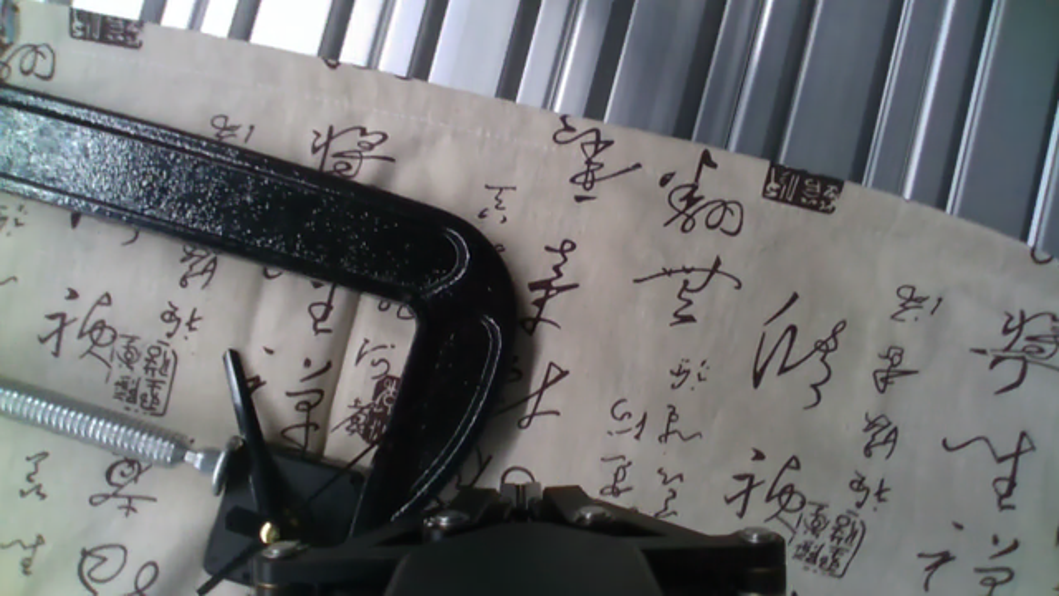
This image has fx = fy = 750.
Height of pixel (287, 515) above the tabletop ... 0.021 m.
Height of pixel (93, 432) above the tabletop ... 0.023 m.
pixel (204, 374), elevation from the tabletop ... 0.000 m.
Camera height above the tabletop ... 0.321 m.
